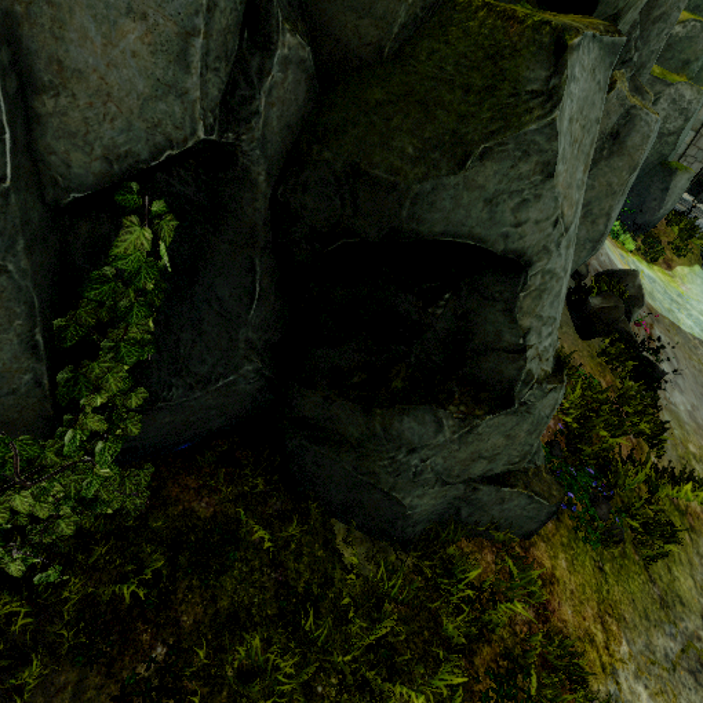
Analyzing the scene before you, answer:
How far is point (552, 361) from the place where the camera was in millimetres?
4030

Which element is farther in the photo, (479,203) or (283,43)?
(479,203)

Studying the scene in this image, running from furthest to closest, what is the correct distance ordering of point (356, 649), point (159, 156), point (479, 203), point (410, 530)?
1. point (410, 530)
2. point (356, 649)
3. point (479, 203)
4. point (159, 156)

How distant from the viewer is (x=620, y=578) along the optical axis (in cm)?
567

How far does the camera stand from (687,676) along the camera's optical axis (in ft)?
17.8

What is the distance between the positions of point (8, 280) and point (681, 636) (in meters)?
7.98

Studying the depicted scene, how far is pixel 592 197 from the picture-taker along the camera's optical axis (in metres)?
6.51

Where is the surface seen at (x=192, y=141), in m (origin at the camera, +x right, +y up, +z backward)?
(-0.92, 1.19, -2.50)

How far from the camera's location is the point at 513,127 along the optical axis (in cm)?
271

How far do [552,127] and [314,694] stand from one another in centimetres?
455

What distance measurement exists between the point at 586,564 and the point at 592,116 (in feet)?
16.1

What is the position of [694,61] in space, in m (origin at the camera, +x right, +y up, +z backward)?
(9.65, 8.20, -13.48)

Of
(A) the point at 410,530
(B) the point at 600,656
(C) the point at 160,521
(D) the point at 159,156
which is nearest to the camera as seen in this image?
(D) the point at 159,156

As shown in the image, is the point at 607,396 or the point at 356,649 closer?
the point at 356,649

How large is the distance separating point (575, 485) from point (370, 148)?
16.3 feet

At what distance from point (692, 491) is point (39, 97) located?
7.39m

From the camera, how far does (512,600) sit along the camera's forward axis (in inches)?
175

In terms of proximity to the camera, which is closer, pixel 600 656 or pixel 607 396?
pixel 600 656

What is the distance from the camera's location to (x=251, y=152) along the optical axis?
2.88 meters

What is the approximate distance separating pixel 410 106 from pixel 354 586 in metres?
4.11

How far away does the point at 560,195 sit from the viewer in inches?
127

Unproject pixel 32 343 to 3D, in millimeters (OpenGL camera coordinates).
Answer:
(-1951, 43, -2569)

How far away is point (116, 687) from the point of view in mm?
3346
